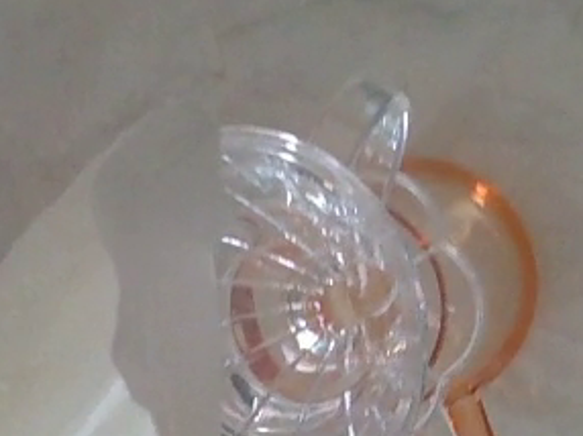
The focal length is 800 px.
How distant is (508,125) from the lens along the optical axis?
0.337 metres

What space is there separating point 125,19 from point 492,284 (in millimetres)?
225

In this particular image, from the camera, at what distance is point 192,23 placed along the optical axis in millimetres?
399

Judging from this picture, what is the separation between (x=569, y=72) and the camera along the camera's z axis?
327mm

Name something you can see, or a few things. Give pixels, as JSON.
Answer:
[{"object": "white paper coffee filter", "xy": [15, 424]}]

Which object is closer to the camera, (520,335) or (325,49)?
(520,335)

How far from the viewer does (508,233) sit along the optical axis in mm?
336

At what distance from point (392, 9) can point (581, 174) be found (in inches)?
4.10

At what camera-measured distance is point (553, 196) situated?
12.99 inches

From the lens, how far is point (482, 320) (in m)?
0.341

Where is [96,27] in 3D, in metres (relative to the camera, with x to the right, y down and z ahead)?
(-0.103, -0.100, 0.425)

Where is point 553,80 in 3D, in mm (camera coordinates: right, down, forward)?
(100, -52, 329)

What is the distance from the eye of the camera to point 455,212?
13.57 inches

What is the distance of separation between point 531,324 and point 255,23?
0.182 m

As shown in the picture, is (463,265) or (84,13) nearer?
(463,265)

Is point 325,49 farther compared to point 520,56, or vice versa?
point 325,49

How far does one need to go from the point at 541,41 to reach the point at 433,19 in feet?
0.146

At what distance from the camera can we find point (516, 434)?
0.337 metres
